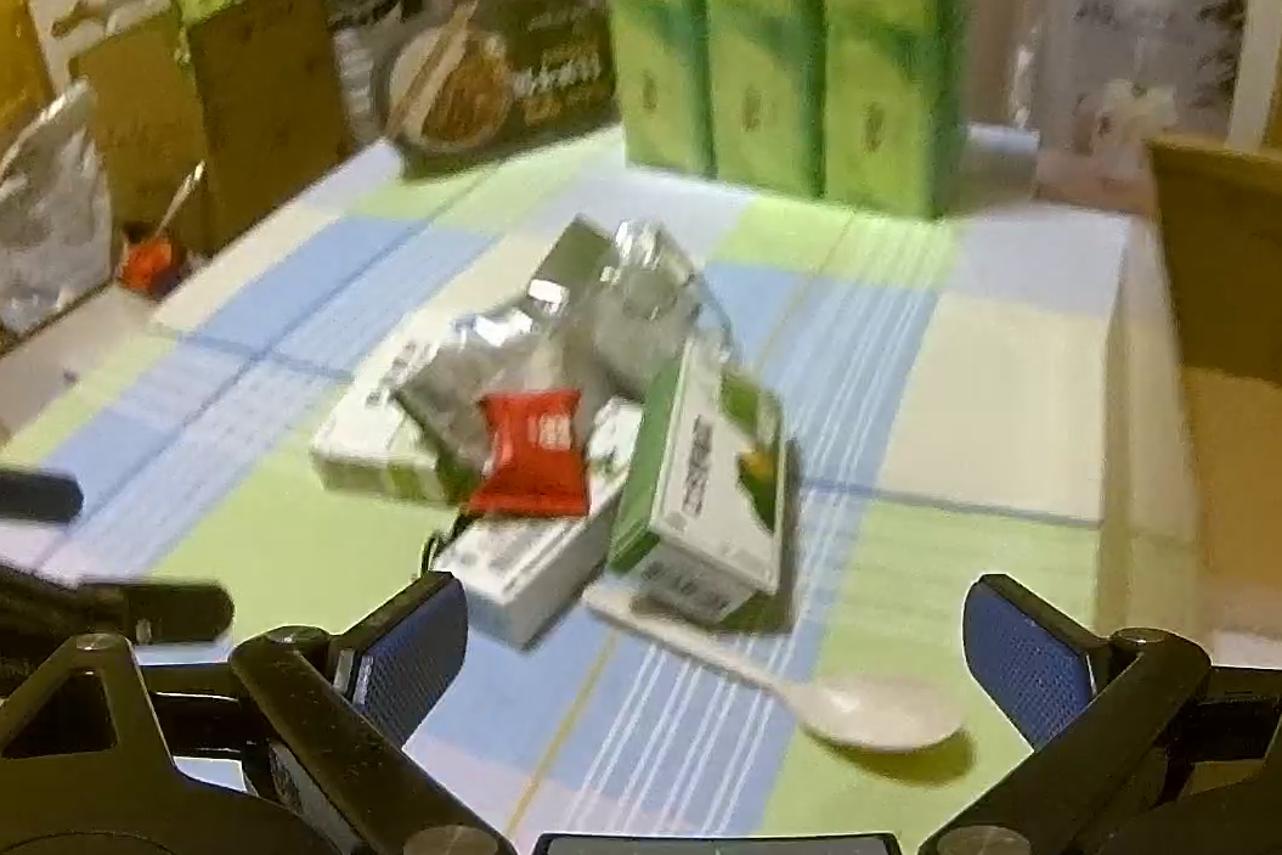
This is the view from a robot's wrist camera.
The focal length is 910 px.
- the green-and-white box at (x=701, y=517), width
[inches]
= 2.5
- What's the z-distance of the green-and-white box at (x=701, y=517) from the camera (inches)?
= 12.6
